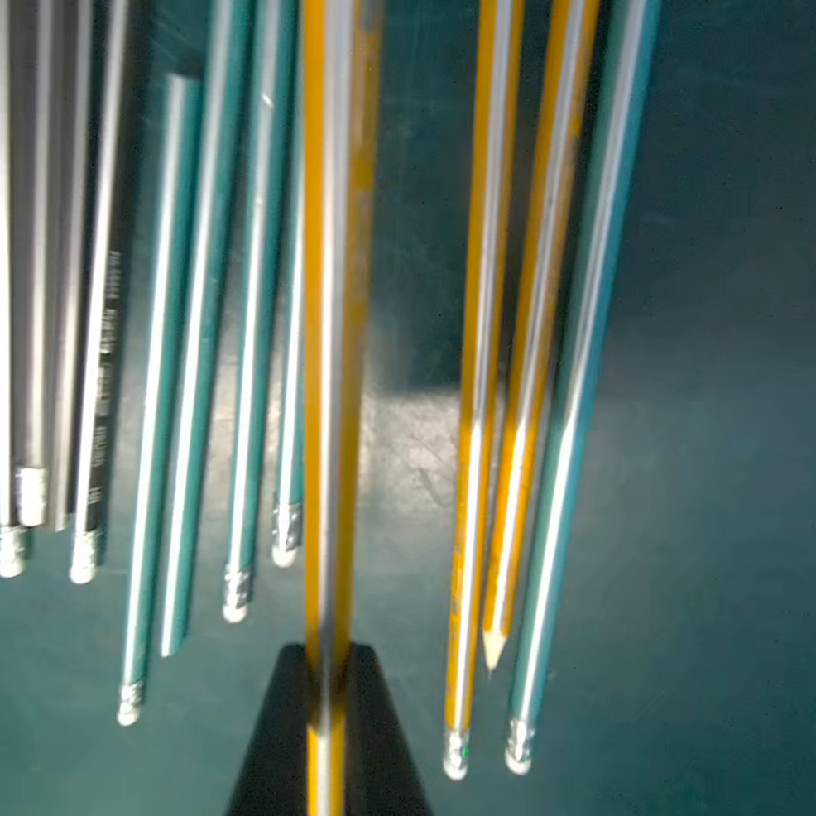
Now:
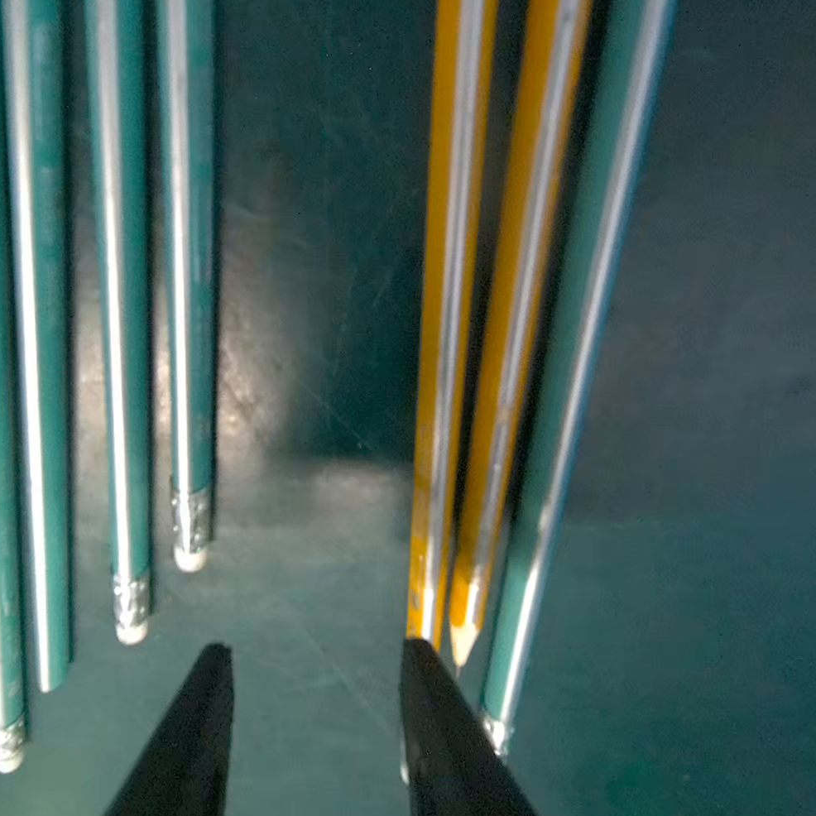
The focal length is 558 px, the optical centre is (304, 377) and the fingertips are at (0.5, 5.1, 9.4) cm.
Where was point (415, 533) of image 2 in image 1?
[456, 551]
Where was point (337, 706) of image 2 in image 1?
[392, 698]
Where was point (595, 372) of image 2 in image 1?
[592, 436]
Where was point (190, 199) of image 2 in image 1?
[303, 301]
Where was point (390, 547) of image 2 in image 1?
[437, 562]
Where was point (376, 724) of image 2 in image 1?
[423, 718]
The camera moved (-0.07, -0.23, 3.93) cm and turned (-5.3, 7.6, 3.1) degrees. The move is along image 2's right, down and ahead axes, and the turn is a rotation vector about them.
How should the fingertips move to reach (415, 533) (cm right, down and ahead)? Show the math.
In image 1: (456, 551)
Lens distortion: small, but non-square pixels can throw off triangulation
Estimated depth ~ 10.5 cm
Right of the camera ~ 2.1 cm
Down from the camera ~ 2.7 cm
From the fingertips = (right, down, depth) - fingertips = (2.1, 2.7, 10.5) - (0.5, 5.1, 9.4) = (1.6, -2.4, 1.1) cm
If I closed now, would that point be between the fingertips? no
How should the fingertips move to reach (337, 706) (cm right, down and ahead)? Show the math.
In image 1: (392, 698)
Lens distortion: small
Corrected for the turn = (392, 698) rotated by (5.3, -7.6, -3.1) degrees = (330, 626)
Disparity in y = 626 - 706 = -80 px
Pixels from centre = 626 - 377 = 249 px
Depth = (focal length * move down - pixels from centre * move ahead) / disparity = (558 * (-0.23) - 249 * 3.93) / (-80) = (-128.34 - 978.57) / (-80) = -1106.91 / (-80) = 13.8 cm
Right of the camera ~ 0.8 cm
Down from the camera ~ 7.6 cm
From the fingertips = (right, down, depth) - fingertips = (0.8, 7.6, 13.8) - (0.5, 5.1, 9.4) = (0.3, 2.5, 4.4) cm
If I closed now, would that point be between the fingertips? no
